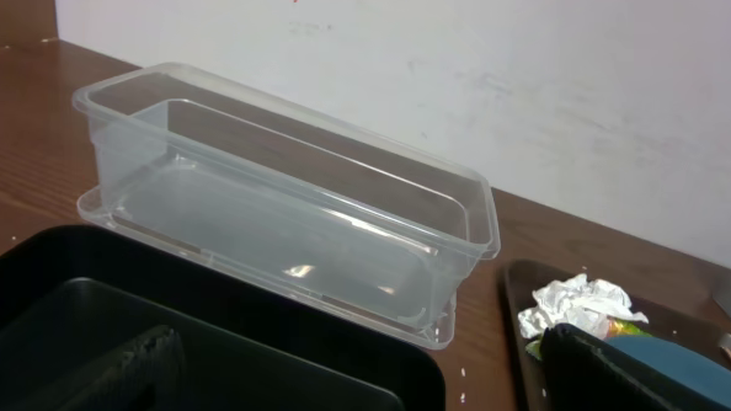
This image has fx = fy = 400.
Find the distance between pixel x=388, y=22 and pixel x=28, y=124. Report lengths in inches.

16.9 in.

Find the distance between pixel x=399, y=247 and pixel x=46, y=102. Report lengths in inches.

17.6 in.

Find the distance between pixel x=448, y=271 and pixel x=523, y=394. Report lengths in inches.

4.5 in.

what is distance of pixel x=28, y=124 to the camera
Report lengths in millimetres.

408 mm.

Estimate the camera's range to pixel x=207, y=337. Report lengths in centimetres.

26.7 cm.

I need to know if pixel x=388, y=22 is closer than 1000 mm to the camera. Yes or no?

Yes.

